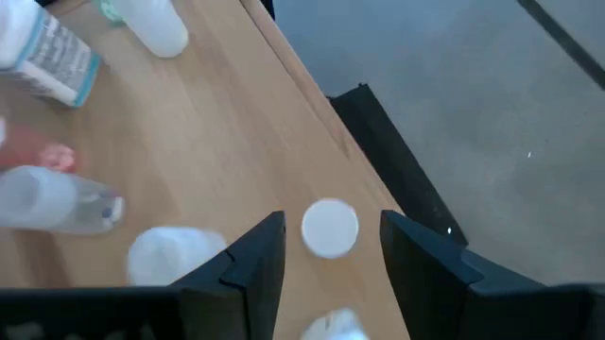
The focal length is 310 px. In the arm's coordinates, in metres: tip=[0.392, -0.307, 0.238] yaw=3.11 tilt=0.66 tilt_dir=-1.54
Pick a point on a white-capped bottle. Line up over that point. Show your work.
White-capped bottle: pixel (330, 227)
Going straight down, the gripper lands at: (332, 241)
Offset right in the image ≈ -0.001 m
Offset up in the image ≈ 0.009 m
Image right, in the arm's axes = (cos(yaw), sin(yaw)) = (cos(3.11), sin(3.11)) = (-1.000, 0.032)
Image up, in the arm's axes = (-sin(yaw), cos(yaw)) = (-0.032, -1.000)
Move = offset right * image right + offset up * image up = -0.001 * (-1.000, 0.032) + 0.009 * (-0.032, -1.000) = (0.001, -0.009) m
Goal = tip + move = (0.392, -0.307) + (0.001, -0.009) = (0.393, -0.316) m
Distance to move = sqrt(0.001^2 + (-0.009)^2) = 0.009 m
Lined up to begin with (within 0.02 m)? 0.009 < 0.02, so yes
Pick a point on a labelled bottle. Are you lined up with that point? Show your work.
Labelled bottle: pixel (47, 51)
Going straight down, the gripper lands at: (332, 241)
Offset right in the image ≈ -0.180 m
Offset up in the image ≈ 0.114 m
Image right, in the arm's axes = (cos(yaw), sin(yaw)) = (cos(3.11), sin(3.11)) = (-1.000, 0.032)
Image up, in the arm's axes = (-sin(yaw), cos(yaw)) = (-0.032, -1.000)
Move = offset right * image right + offset up * image up = -0.180 * (-1.000, 0.032) + 0.114 * (-0.032, -1.000) = (0.176, -0.120) m
Goal = tip + move = (0.392, -0.307) + (0.176, -0.120) = (0.568, -0.427) m
Distance to move = sqrt(0.176^2 + (-0.120)^2) = 0.213 m
Lined up (within 0.02 m)? 0.213 >= 0.02, so no
